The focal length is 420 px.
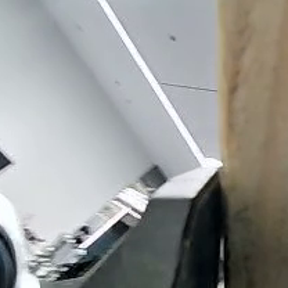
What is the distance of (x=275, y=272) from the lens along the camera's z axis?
81 millimetres

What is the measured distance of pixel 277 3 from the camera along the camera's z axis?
0.073m

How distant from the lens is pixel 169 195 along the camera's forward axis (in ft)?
0.266

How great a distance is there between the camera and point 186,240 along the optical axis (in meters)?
0.070

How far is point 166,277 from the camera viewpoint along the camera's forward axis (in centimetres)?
6.3

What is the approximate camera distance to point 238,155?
80 millimetres

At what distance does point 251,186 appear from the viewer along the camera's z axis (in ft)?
0.262

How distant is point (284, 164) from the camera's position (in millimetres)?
77
